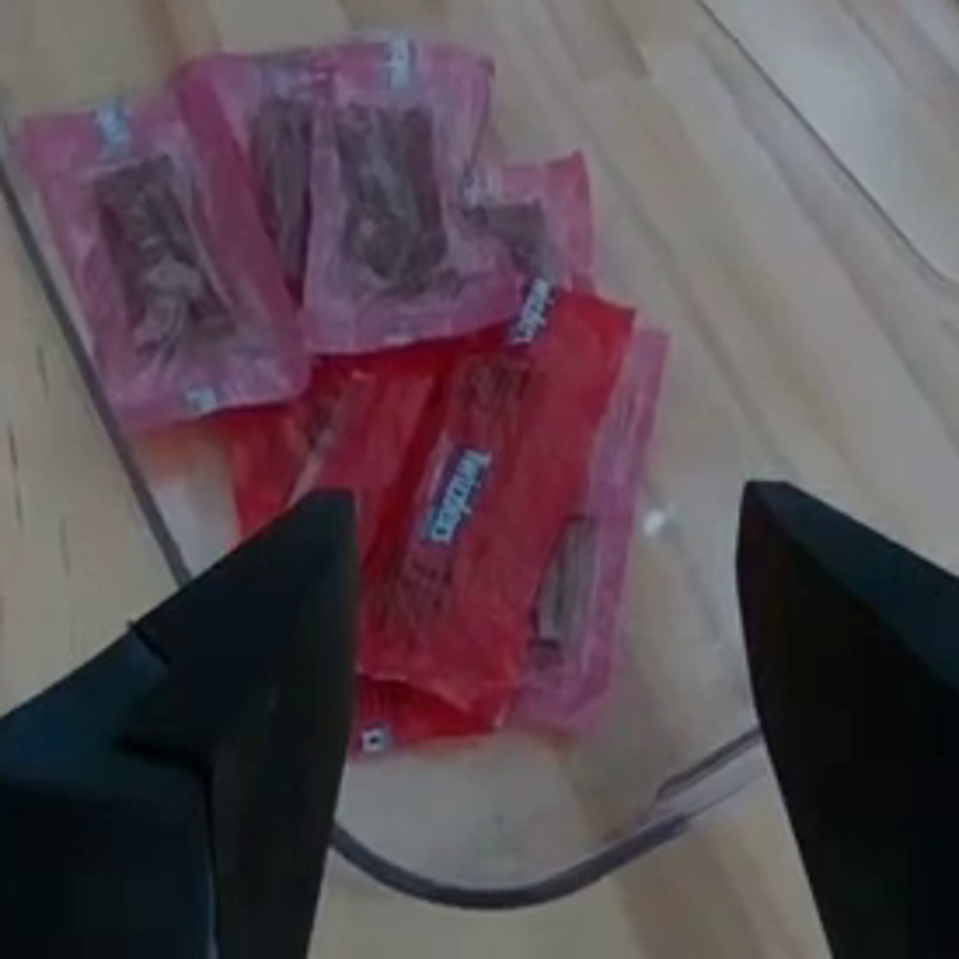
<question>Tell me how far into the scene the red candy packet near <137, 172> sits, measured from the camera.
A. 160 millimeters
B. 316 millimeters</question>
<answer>B. 316 millimeters</answer>
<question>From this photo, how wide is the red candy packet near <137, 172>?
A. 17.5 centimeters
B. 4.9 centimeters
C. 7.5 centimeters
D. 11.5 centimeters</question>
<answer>B. 4.9 centimeters</answer>
